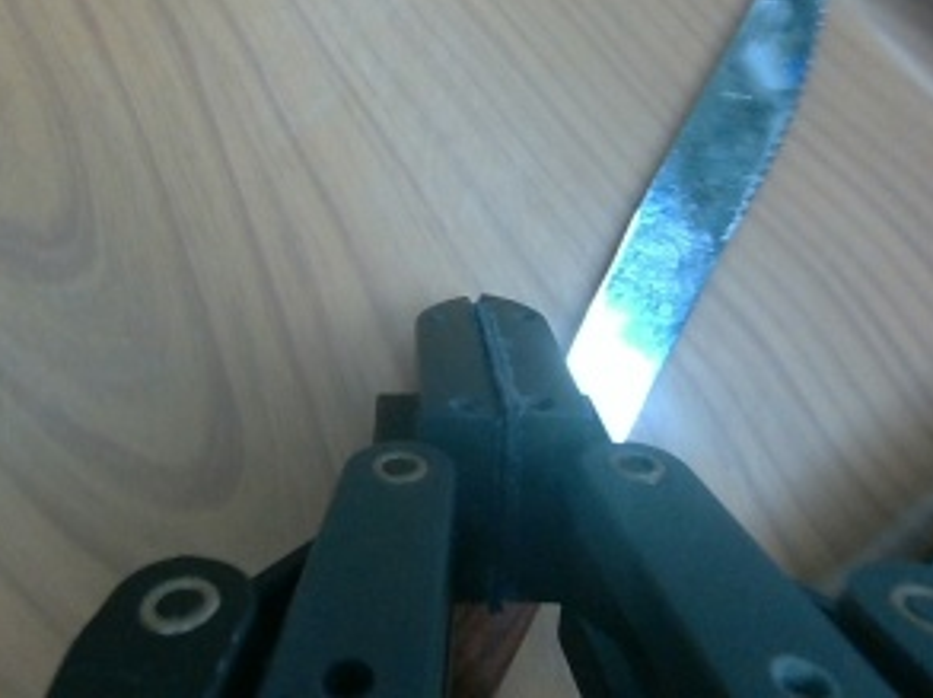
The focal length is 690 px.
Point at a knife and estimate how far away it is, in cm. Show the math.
Location: (692, 186)
Endpoints: (665, 159), (747, 202)
Apparent size = √((747 - 665)² + (202 - 159)²) = 93 px
Physical size ≈ 1.5 cm
Distance = focal length · physical size / apparent size = 690 · 1.5 / 93 = 11.1 cm
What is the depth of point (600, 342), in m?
0.113
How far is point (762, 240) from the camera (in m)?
0.115
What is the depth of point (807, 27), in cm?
11.8
